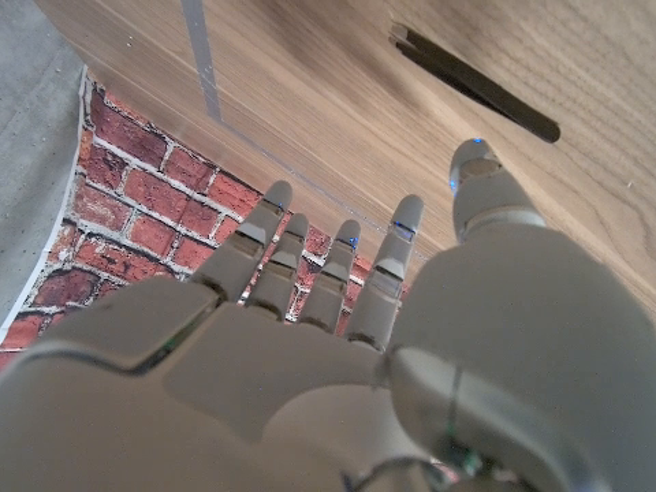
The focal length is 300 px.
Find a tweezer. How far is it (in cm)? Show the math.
Pixel: (473, 84)
Opposite edges: (391, 30), (558, 139)
Size in pixels = √((558 - 391)² + (139 - 30)²) = 199 px
Physical size ≈ 9.8 cm
Distance from the camera = focal length · physical size / size in pixels = 300 · 9.8 / 199 = 14.8 cm
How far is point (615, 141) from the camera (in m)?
0.14
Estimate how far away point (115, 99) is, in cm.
55.3
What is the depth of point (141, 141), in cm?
58.6
